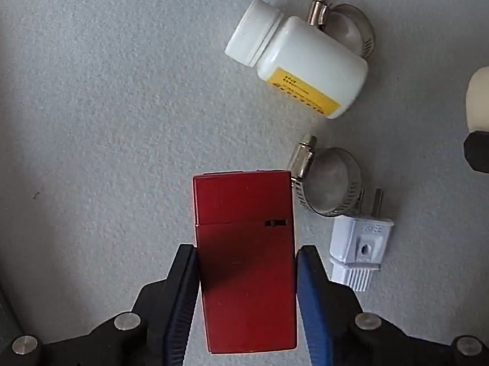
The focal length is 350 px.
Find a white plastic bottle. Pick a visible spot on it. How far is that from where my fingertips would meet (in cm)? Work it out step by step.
Where the fingertips would meet: at (246, 259), depth ≈ 13.1 cm
White plastic bottle: at (290, 54), depth ≈ 16.8 cm
Forward = object depth - fingertip depth = 16.8 - 13.1 = 3.7 cm
Right of the fingertips ≈ 2.2 cm
Down from the fingertips ≈ -9.2 cm
Total distance = √(forward² + right² + down²) = √(3.7² + 2.2² + (-9.2)²) = 10.2 cm
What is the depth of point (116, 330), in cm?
7.0
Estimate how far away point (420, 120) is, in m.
0.22
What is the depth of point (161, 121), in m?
0.19
